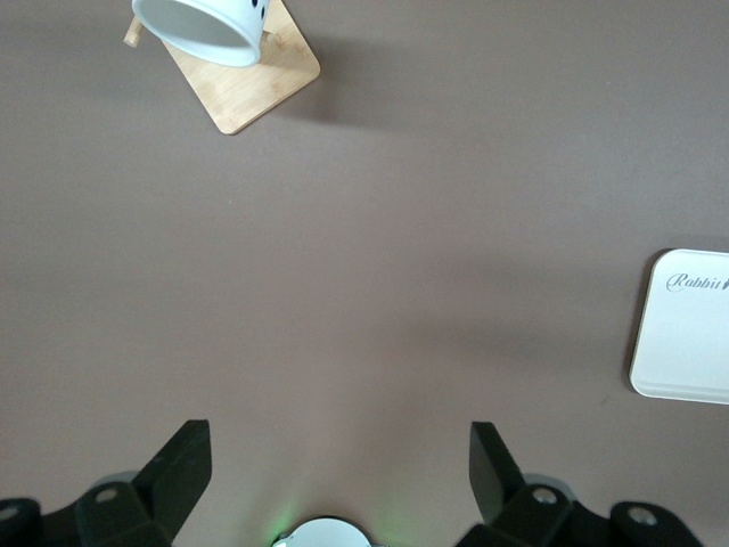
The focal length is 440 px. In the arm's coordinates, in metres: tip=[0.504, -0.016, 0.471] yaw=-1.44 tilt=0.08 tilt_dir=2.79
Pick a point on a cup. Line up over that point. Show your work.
Cup: pixel (216, 39)
Spot straight below the gripper: (373, 268)
Offset right in the image: about -0.125 m
Offset up in the image: about 0.232 m
Image right, in the arm's axes = (cos(yaw), sin(yaw)) = (cos(-1.44), sin(-1.44)) = (0.130, -0.991)
Image up, in the arm's axes = (-sin(yaw), cos(yaw)) = (0.991, 0.130)
Move = offset right * image right + offset up * image up = -0.125 * (0.130, -0.991) + 0.232 * (0.991, 0.130) = (0.214, 0.154) m
New position = tip + move = (0.504, -0.016) + (0.214, 0.154) = (0.718, 0.138) m
Distance to move = sqrt(0.214^2 + 0.154^2) = 0.264 m
Already lined up (within 0.02 m)? 0.264 >= 0.02, so no
